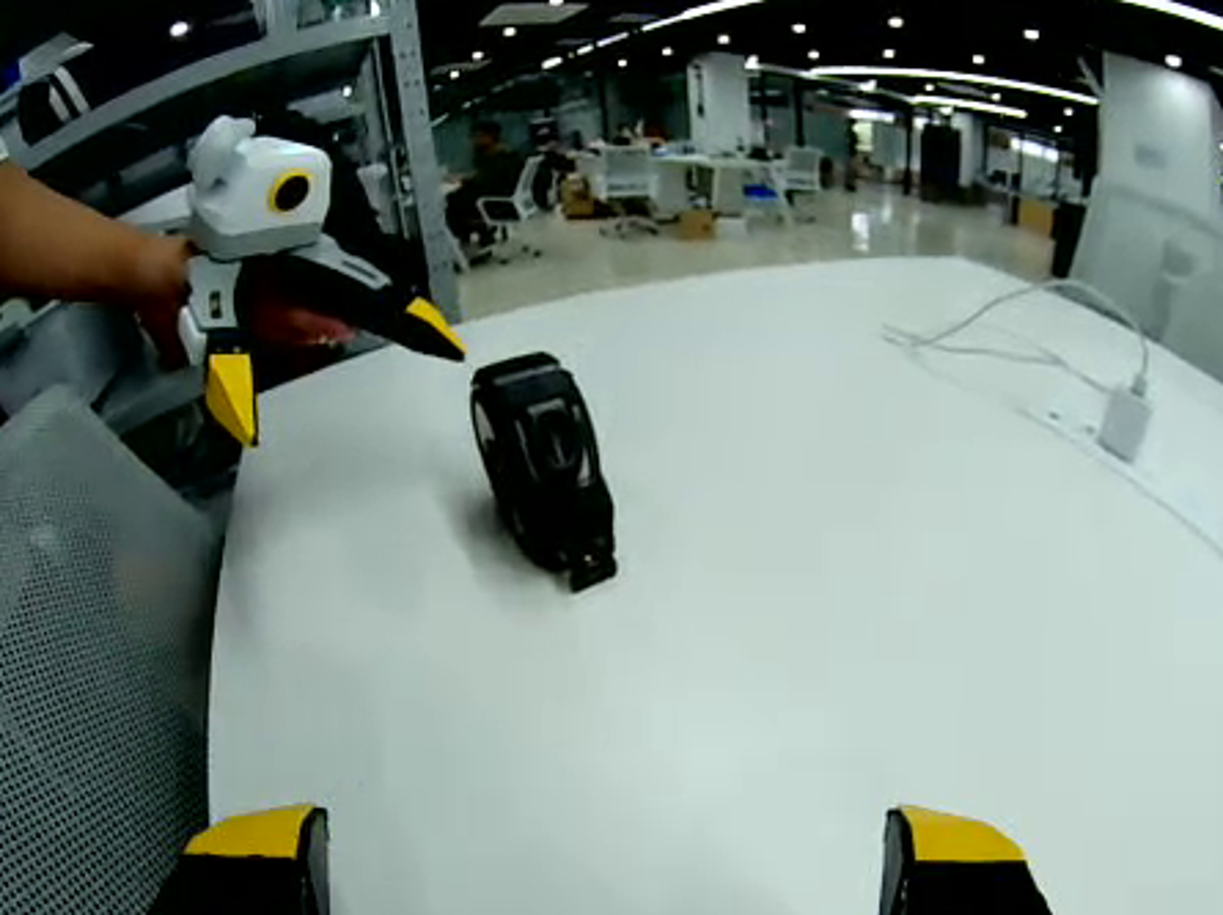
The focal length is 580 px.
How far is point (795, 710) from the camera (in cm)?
19.7
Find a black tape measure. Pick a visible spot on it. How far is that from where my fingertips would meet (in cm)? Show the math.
Where the fingertips would meet: pixel (621, 790), depth ≈ 12.5 cm
Black tape measure: pixel (529, 410), depth ≈ 24.2 cm
Forward = object depth - fingertip depth = 24.2 - 12.5 = 11.7 cm
Right of the fingertips ≈ -3.6 cm
Down from the fingertips ≈ -11.0 cm
Total distance = sqrt(forward^2 + right^2 + down^2) = sqrt(11.7^2 + (-3.6)^2 + (-11.0)^2) = 16.5 cm
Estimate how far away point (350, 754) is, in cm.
19.3
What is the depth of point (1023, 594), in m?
0.223
